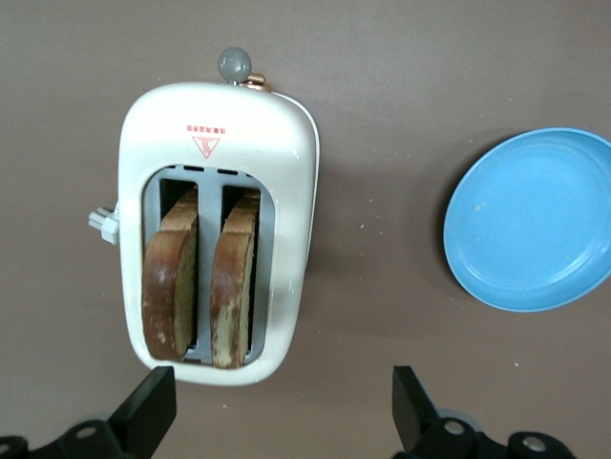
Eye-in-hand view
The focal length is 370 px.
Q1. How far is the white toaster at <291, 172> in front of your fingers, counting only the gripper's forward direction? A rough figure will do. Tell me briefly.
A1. 74 mm forward.

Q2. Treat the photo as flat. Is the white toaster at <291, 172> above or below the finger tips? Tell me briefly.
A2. In the photo, the white toaster at <291, 172> is above the finger tips.

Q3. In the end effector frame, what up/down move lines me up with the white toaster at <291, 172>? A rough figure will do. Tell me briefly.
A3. Shift 94 mm up to line up.

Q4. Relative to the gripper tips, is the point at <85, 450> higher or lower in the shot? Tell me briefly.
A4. In the shot, the point at <85, 450> appears lower than the gripper tips.

